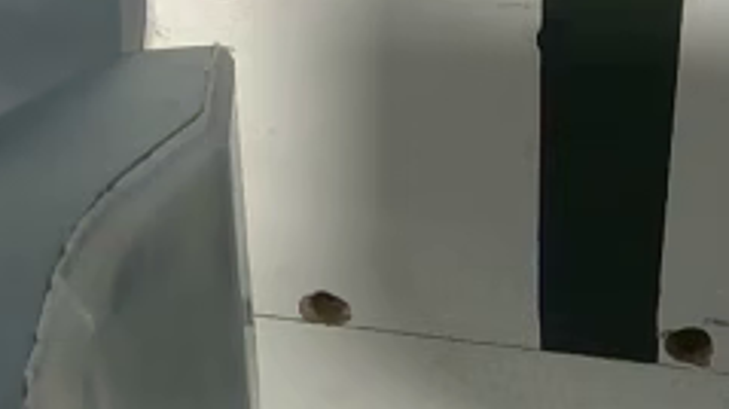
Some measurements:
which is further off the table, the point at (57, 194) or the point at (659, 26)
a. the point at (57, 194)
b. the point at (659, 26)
a
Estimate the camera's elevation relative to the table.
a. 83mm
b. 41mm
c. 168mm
c
